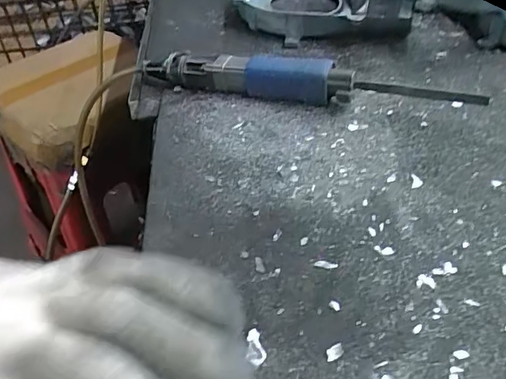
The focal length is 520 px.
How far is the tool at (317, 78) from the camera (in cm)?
43.7
